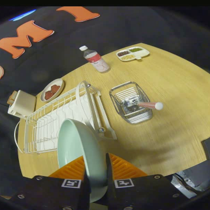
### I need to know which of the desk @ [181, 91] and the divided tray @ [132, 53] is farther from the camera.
the divided tray

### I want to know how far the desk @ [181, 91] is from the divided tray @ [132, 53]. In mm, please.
309 mm

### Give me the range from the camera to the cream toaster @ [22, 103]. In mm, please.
556 mm

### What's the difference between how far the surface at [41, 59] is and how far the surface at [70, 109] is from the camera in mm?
135 mm

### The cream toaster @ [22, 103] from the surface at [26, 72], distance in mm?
277 mm

